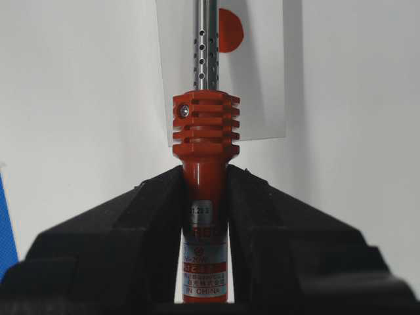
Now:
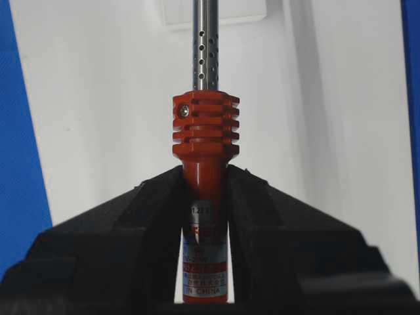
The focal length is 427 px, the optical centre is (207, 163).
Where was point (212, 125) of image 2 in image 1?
moved
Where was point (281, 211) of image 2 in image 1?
on the gripper
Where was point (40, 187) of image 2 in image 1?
hidden
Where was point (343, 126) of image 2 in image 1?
hidden
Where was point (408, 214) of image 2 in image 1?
out of view
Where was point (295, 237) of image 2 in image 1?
on the gripper
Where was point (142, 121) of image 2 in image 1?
hidden
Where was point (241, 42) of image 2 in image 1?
[254, 154]
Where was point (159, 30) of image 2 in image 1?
[161, 138]
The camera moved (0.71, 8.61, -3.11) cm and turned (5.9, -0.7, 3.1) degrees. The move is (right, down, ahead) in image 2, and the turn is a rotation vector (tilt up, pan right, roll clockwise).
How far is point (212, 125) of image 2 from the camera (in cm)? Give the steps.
Match in image 1: it moved, so can't triangulate
Depth ≈ 14.8 cm
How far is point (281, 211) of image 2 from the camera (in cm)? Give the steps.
Match in image 1: it moves with the camera, so can't triangulate
Depth ≈ 9.5 cm
